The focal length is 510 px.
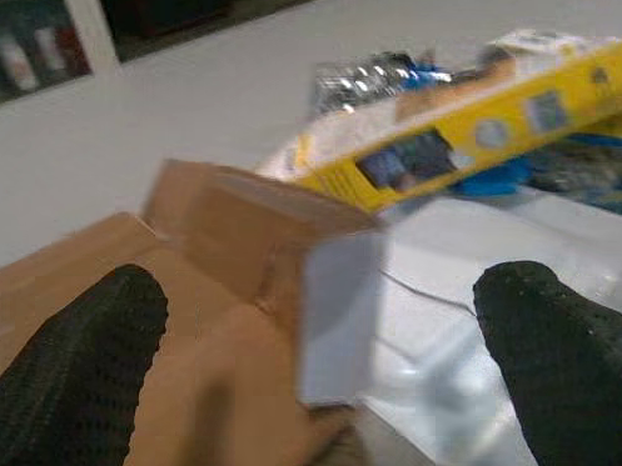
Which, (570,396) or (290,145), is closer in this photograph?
(570,396)

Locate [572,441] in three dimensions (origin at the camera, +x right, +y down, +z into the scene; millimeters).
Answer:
(37, 29, 72)

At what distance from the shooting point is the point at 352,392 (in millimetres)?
127

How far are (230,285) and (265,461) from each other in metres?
0.091

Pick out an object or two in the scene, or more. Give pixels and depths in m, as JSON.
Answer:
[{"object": "cardboard", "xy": [213, 319], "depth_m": 0.185}]

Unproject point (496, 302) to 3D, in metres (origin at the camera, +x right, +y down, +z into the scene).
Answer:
(0.034, 0.013, 0.094)

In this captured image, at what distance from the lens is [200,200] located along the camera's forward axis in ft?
0.829

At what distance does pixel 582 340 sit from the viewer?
0.071 metres

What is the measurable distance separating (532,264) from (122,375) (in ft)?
0.239

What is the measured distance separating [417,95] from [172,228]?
138 millimetres

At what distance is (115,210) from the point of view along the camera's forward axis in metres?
0.332

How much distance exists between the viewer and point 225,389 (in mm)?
157

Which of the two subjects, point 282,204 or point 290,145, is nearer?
point 282,204

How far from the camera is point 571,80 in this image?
0.201 metres

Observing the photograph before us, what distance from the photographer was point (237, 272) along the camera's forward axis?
214mm

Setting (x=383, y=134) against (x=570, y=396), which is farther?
(x=383, y=134)

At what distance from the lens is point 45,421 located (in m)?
0.057

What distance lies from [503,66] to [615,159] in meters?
0.074
